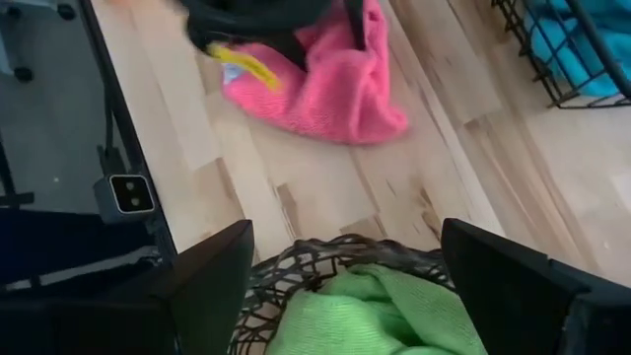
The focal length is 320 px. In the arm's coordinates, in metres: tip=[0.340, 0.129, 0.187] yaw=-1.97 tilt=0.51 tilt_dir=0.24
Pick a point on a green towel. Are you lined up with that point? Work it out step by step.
Green towel: pixel (380, 312)
Where the gripper would land: (401, 207)
Offset right in the image: about -0.010 m
Offset up in the image: about -0.072 m
Image right, in the arm's axes = (cos(yaw), sin(yaw)) = (cos(-1.97), sin(-1.97)) = (-0.389, -0.921)
Image up, in the arm's axes = (-sin(yaw), cos(yaw)) = (0.921, -0.389)
Move = offset right * image right + offset up * image up = -0.010 * (-0.389, -0.921) + (-0.072) * (0.921, -0.389) = (-0.062, 0.037) m
New position = tip + move = (0.340, 0.129) + (-0.062, 0.037) = (0.278, 0.166) m
Distance to move = sqrt((-0.062)^2 + 0.037^2) = 0.072 m
Lined up (within 0.02 m)? 0.072 >= 0.02, so no
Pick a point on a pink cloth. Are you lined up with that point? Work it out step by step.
Pink cloth: pixel (327, 105)
Where the gripper would land: (401, 207)
Offset right in the image: about -0.063 m
Offset up in the image: about 0.094 m
Image right, in the arm's axes = (cos(yaw), sin(yaw)) = (cos(-1.97), sin(-1.97)) = (-0.389, -0.921)
Image up, in the arm's axes = (-sin(yaw), cos(yaw)) = (0.921, -0.389)
Move = offset right * image right + offset up * image up = -0.063 * (-0.389, -0.921) + 0.094 * (0.921, -0.389) = (0.111, 0.021) m
New position = tip + move = (0.340, 0.129) + (0.111, 0.021) = (0.451, 0.150) m
Distance to move = sqrt(0.111^2 + 0.021^2) = 0.113 m
Lined up (within 0.02 m)? 0.113 >= 0.02, so no
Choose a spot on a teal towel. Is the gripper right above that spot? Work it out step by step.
Teal towel: pixel (614, 21)
Where the gripper would land: (401, 207)
Offset right in the image: about 0.138 m
Offset up in the image: about 0.124 m
Image right, in the arm's axes = (cos(yaw), sin(yaw)) = (cos(-1.97), sin(-1.97)) = (-0.389, -0.921)
Image up, in the arm's axes = (-sin(yaw), cos(yaw)) = (0.921, -0.389)
Move = offset right * image right + offset up * image up = 0.138 * (-0.389, -0.921) + 0.124 * (0.921, -0.389) = (0.061, -0.175) m
New position = tip + move = (0.340, 0.129) + (0.061, -0.175) = (0.401, -0.046) m
Distance to move = sqrt(0.061^2 + (-0.175)^2) = 0.185 m
Lined up (within 0.02 m)? 0.185 >= 0.02, so no
